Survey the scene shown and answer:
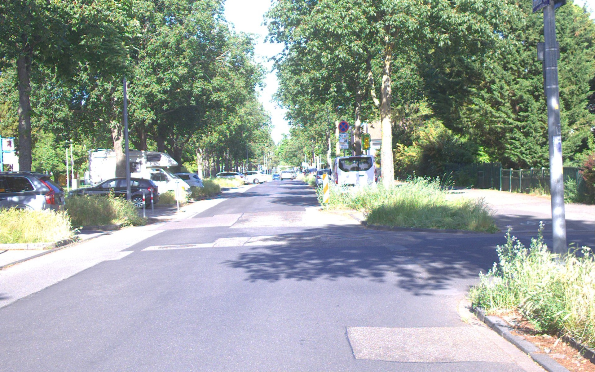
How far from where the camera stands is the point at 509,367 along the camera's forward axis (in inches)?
326

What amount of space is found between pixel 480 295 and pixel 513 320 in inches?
78.2

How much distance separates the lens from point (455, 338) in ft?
31.3

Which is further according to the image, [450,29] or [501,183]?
[501,183]

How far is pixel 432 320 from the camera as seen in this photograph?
35.6ft

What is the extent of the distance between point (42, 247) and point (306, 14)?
46.0ft

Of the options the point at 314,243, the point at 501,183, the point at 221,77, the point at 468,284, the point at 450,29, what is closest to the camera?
the point at 468,284

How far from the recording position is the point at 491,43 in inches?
1406

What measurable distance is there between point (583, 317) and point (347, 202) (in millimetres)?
28629

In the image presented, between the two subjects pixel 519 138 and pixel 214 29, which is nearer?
pixel 519 138

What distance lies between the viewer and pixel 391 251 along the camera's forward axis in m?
18.6

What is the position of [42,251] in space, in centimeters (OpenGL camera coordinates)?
(-539, -146, -2266)

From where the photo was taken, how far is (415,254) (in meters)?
17.8

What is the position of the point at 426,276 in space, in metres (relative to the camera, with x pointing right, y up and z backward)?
(1.83, -1.30, -14.80)

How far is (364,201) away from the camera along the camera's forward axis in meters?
35.9

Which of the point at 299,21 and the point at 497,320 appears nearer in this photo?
the point at 497,320

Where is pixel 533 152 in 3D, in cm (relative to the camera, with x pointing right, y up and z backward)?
(961, 121, -4289)

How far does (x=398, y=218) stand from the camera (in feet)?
86.8

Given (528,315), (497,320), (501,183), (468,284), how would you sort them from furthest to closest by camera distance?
(501,183)
(468,284)
(497,320)
(528,315)

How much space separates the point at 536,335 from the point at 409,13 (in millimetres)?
23665

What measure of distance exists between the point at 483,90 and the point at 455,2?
1081 cm

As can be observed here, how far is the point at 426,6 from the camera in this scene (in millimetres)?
34628

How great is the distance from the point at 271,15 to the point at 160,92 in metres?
13.1
